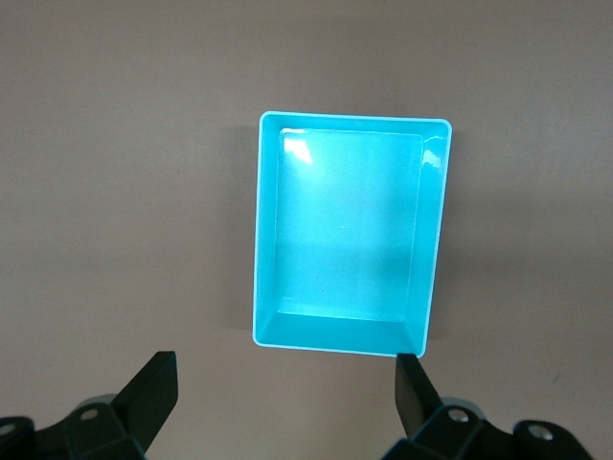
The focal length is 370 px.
closer one? point column 98, row 329 / point column 577, row 203
=> Point column 577, row 203.
What distance separates point column 594, row 379 from the camera? Round it.
=> 61 cm.
How far from the camera would you say point column 513, row 186 is? Round it.
=> 56 cm.
